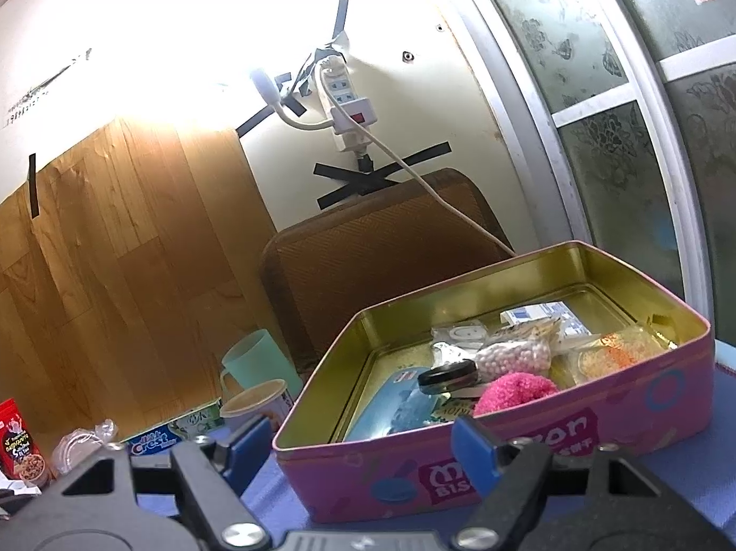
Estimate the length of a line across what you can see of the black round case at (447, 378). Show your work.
True size ≈ 4.6 cm
Opposite edges: (419, 387), (477, 369)
Apparent size = √((477 − 419)² + (387 − 369)²) = 61 px
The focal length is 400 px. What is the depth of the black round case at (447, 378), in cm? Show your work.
Distance from the camera = focal length × true size / apparent size = 400 × 4.6 / 61 = 30.2 cm
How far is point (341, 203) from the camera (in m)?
0.57
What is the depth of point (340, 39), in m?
0.52
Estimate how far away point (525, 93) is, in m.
0.51
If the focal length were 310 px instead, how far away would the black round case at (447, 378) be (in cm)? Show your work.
Distance from the camera = focal length × true size / apparent size = 310 × 4.6 / 61 = 23.4 cm
